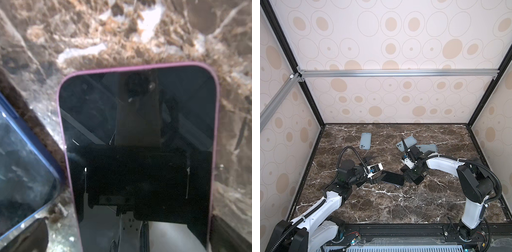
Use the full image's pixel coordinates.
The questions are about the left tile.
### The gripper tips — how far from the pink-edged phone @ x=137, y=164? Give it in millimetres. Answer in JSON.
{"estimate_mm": 37}

